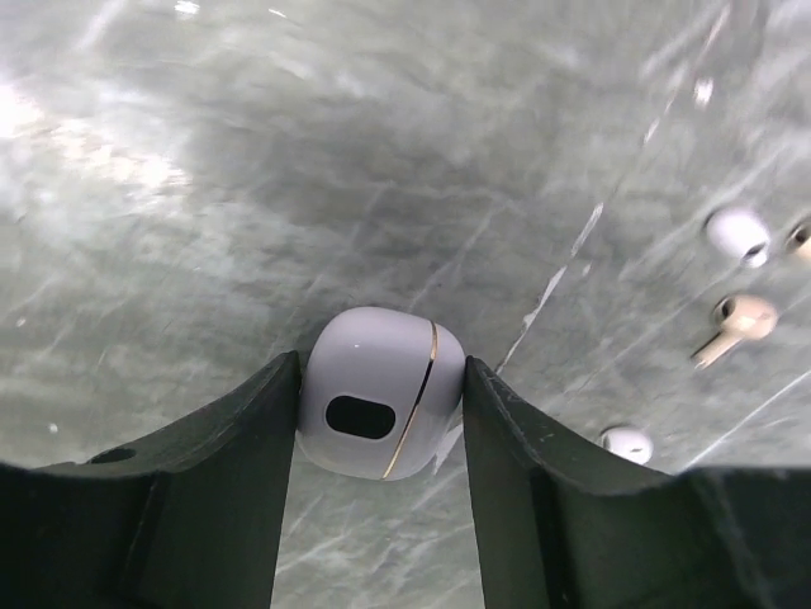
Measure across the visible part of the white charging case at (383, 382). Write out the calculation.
Real span ≈ 5.1 cm
Opposite edges: (374, 480), (390, 309)
Apparent span = √((390 − 374)² + (480 − 309)²) = 172 px
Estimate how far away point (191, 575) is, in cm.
7.3
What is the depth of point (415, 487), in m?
0.189
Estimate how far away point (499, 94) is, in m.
0.134
